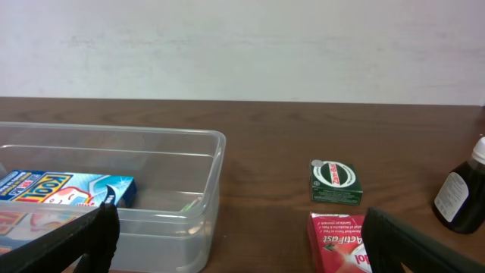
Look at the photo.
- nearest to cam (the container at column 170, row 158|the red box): the red box
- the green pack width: 0.06 meters
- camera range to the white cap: 0.25 meters
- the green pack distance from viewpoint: 0.32 meters
